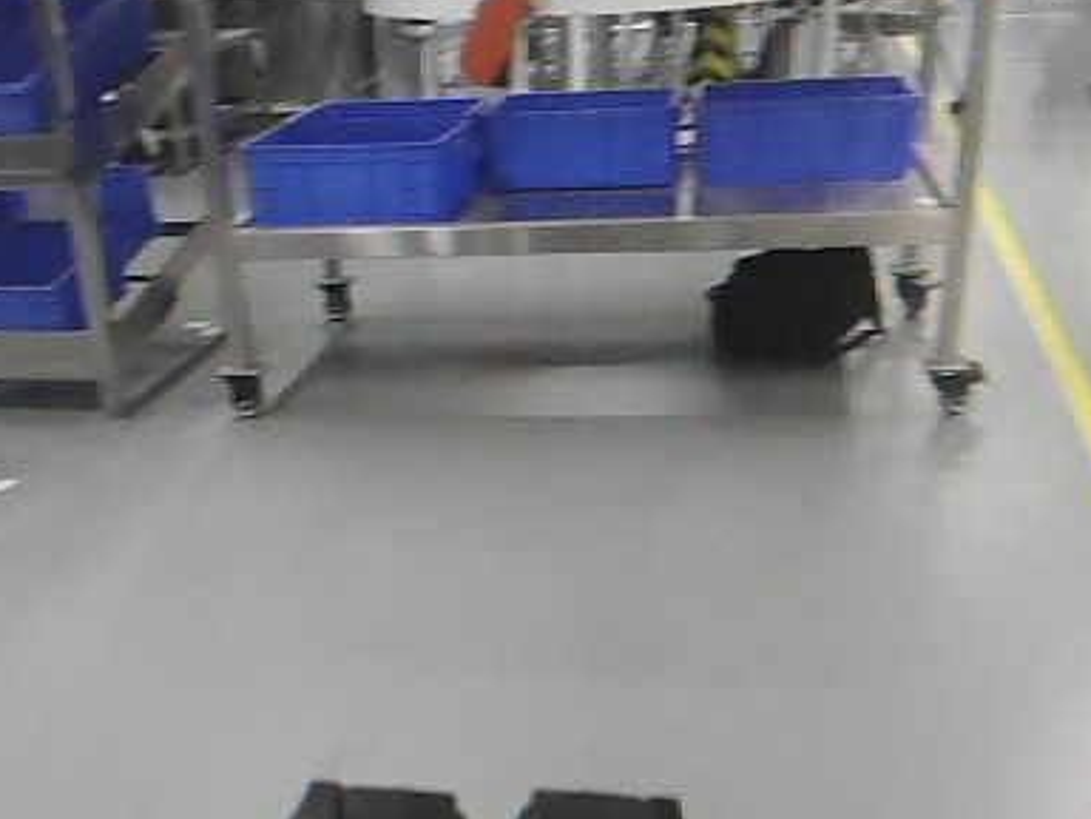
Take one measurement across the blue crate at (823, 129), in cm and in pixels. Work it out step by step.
Real size ≈ 44.4 cm
Opposite edges: (696, 132), (918, 128)
Size in the image = sqrt((918 - 696)^2 + (132 - 128)^2) = 222 px
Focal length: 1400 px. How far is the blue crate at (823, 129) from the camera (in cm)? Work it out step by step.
Depth = focal length * real size / size in the image = 1400 * 44.4 / 222 = 280.0 cm
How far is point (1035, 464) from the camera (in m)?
2.477
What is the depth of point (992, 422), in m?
2.674
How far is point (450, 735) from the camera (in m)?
1.801
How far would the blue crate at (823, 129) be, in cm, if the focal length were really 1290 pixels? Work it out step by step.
Depth = focal length * real size / size in the image = 1290 * 44.4 / 222 = 258.0 cm
